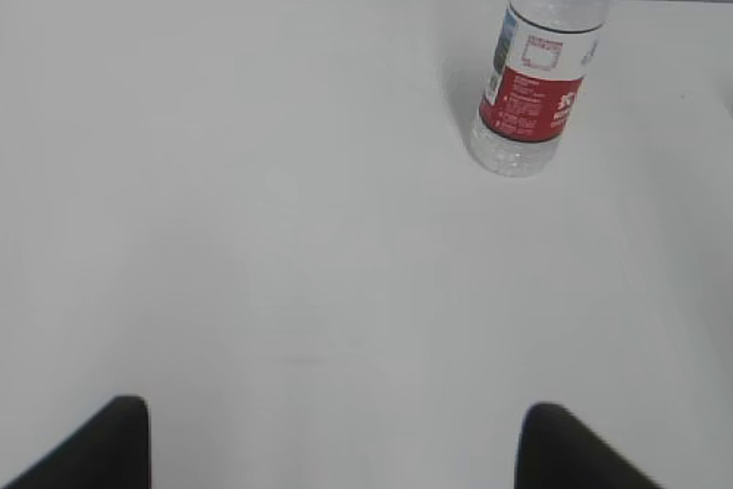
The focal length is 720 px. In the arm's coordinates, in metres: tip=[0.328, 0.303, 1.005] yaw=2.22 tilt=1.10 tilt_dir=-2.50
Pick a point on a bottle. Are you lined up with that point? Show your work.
Bottle: pixel (536, 62)
Where the gripper would land if it went straight down: below the image
Error right in the image ≈ 0.126 m
Error up in the image ≈ 0.327 m
Image right, in the arm's axes = (cos(yaw), sin(yaw)) = (cos(2.22), sin(2.22)) = (-0.605, 0.797)
Image up, in the arm's axes = (-sin(yaw), cos(yaw)) = (-0.797, -0.605)
Move = error right × image right + error up × image up = 0.126 × (-0.605, 0.797) + 0.327 × (-0.797, -0.605) = (-0.337, -0.097) m
Target = tip + move = (0.328, 0.303) + (-0.337, -0.097) = (-0.009, 0.206) m
Distance to move = √((-0.337)² + (-0.097)²) = 0.351 m
Lined up (within 0.02 m)? 0.351 ≥ 0.02, so no
